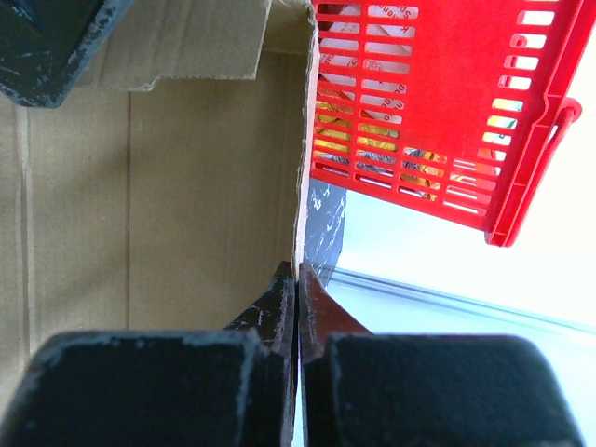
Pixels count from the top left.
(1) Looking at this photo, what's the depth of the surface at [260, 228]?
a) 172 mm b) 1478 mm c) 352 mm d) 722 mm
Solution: a) 172 mm
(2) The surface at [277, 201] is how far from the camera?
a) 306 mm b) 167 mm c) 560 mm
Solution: b) 167 mm
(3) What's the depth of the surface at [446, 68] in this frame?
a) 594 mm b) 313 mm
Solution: b) 313 mm
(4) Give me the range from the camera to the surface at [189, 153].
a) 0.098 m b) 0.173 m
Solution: b) 0.173 m
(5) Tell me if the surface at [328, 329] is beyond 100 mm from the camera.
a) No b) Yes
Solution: a) No
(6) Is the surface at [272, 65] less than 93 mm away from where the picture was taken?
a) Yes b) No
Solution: b) No
